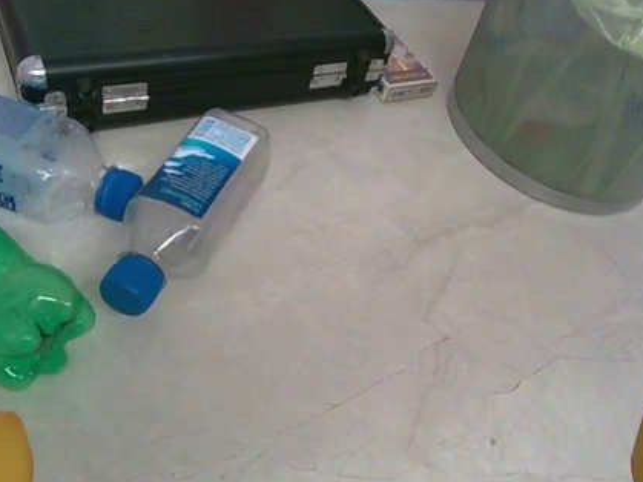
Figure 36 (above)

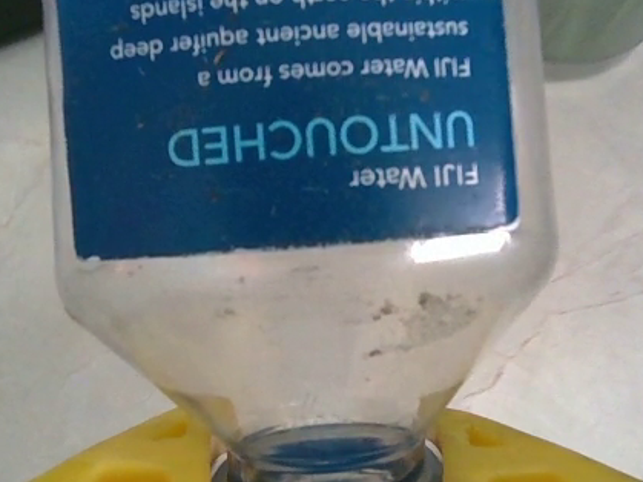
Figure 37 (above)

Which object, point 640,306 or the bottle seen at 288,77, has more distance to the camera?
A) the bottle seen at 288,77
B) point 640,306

B

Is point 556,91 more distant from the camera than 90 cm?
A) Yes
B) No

B

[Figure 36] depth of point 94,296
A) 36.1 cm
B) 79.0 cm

A

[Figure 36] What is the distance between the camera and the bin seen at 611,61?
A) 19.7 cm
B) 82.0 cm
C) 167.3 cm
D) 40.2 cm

D

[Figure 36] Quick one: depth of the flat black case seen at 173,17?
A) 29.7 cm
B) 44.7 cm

B

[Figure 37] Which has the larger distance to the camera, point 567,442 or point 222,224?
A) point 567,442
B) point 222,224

A

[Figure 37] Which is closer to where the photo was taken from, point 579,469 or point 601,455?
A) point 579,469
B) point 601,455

A

